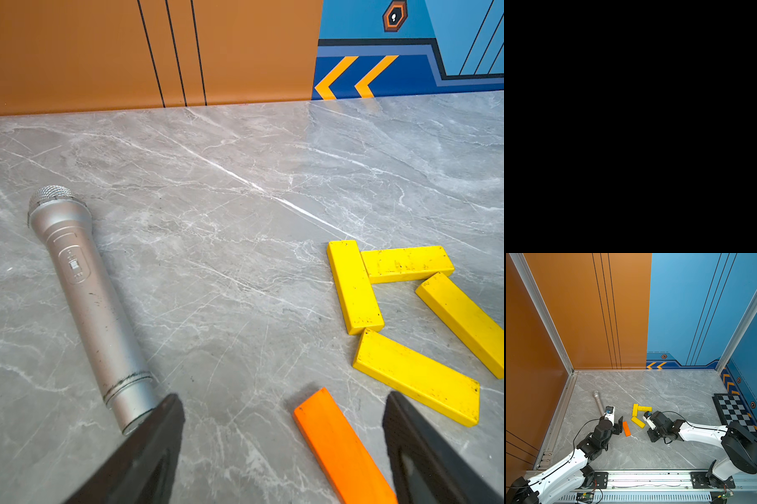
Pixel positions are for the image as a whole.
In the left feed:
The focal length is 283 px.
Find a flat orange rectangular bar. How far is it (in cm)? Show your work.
Pixel: (343, 450)
Opposite edges: (322, 469), (362, 443)
Size in the image = sqrt((362 - 322)^2 + (469 - 443)^2) = 48 px
Actual size ≈ 3.1 cm
Depth = focal length * actual size / size in the image = 283 * 3.1 / 48 = 18.3 cm
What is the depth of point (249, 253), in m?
0.297
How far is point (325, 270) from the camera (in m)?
0.290
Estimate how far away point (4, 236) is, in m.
0.291
